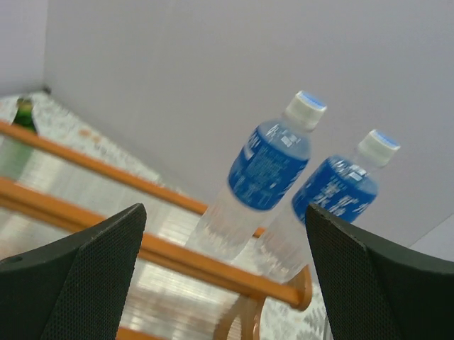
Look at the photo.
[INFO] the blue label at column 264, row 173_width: 0.058 m.
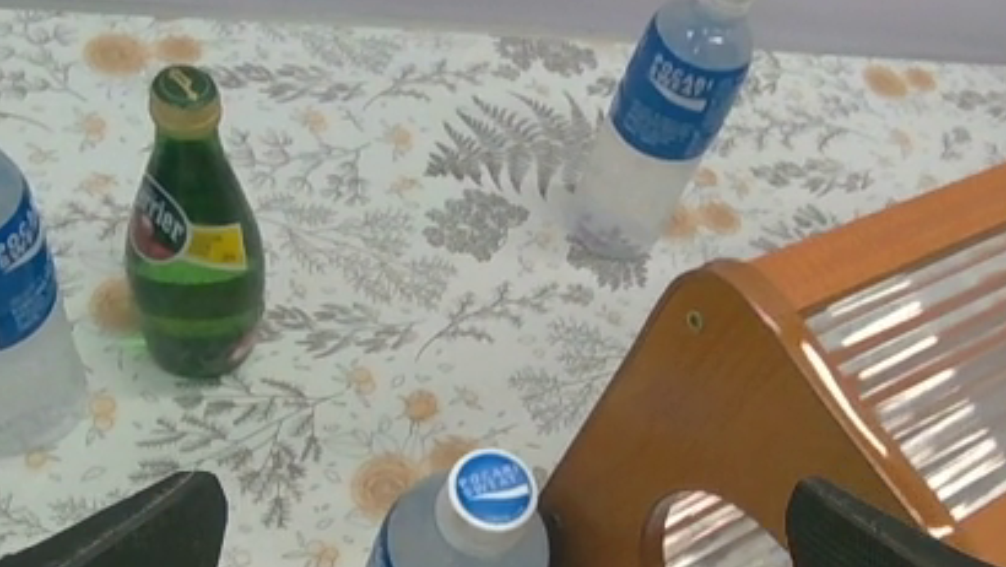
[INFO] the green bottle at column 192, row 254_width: 0.054 m.
